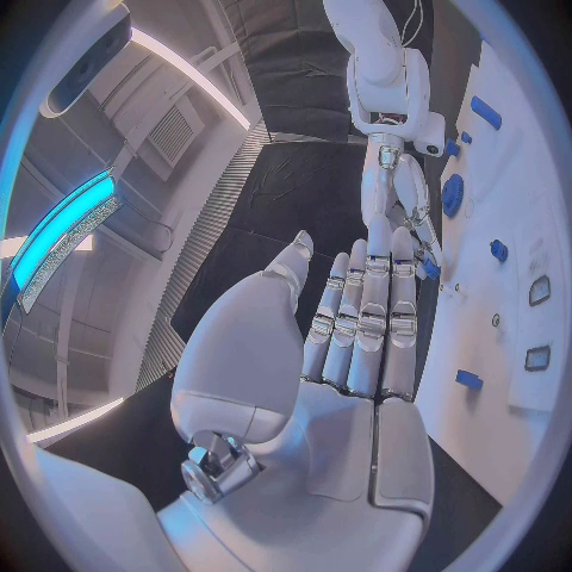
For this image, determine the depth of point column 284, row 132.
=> 46.1 inches.
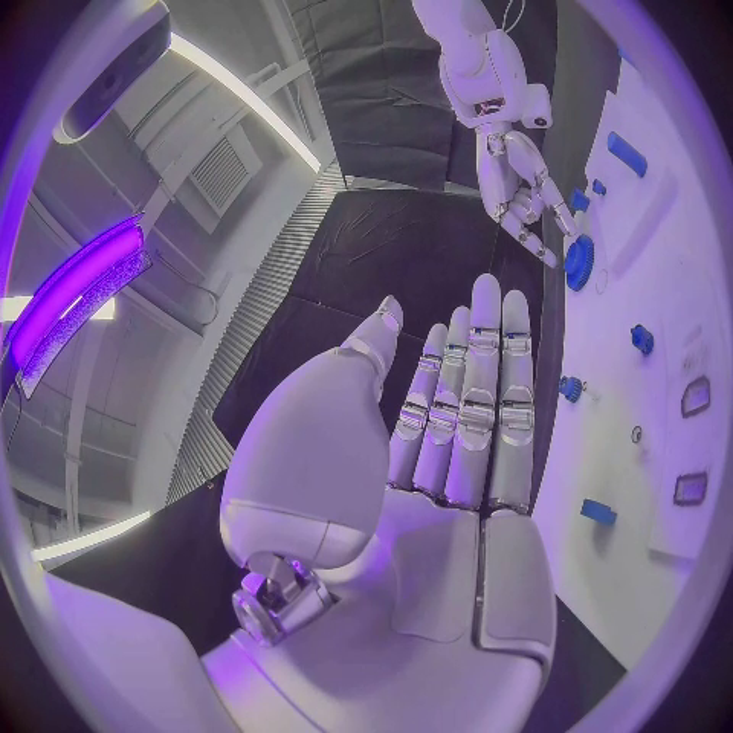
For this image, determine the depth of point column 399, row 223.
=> 39.1 inches.
